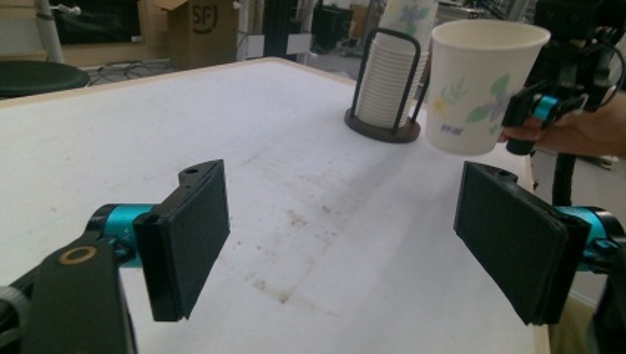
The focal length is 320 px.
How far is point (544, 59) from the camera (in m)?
0.262
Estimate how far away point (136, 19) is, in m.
2.543
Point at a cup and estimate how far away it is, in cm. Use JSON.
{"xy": [486, 49], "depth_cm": 19.1}
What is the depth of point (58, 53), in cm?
161.3
